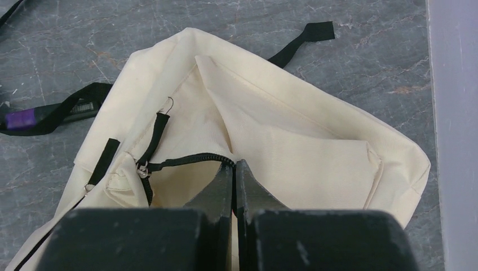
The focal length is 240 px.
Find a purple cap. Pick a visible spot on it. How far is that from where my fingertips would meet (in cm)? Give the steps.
Where the fingertips would meet: pixel (235, 163), depth ≈ 15.0 cm
Purple cap: pixel (20, 121), depth ≈ 29.2 cm
Ahead = object depth - fingertip depth = 29.2 - 15.0 = 14.2 cm
Right of the fingertips ≈ -26.1 cm
Down from the fingertips ≈ -3.4 cm
Distance = sqrt(ahead^2 + right^2 + down^2) = sqrt(14.2^2 + (-26.1)^2 + (-3.4)^2) = 29.9 cm
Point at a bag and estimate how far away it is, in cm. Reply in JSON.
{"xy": [204, 107], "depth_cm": 24.2}
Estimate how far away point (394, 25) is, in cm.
36.9
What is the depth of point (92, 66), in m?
0.32
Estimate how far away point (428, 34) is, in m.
0.37
